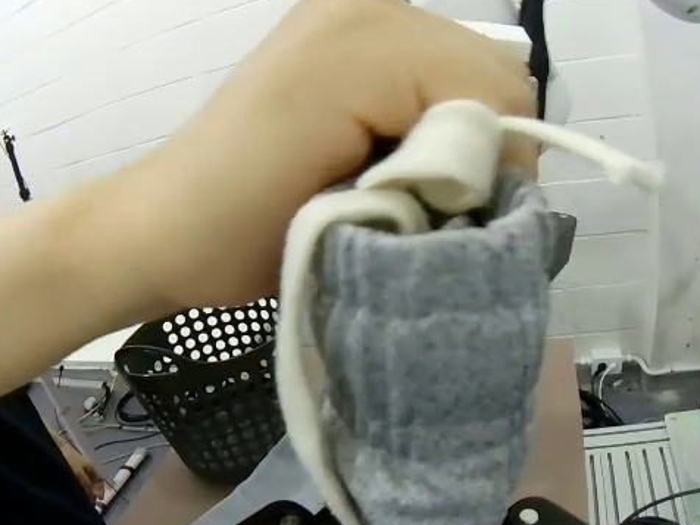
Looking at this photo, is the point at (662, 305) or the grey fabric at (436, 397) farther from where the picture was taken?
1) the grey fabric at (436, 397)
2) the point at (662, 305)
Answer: 2
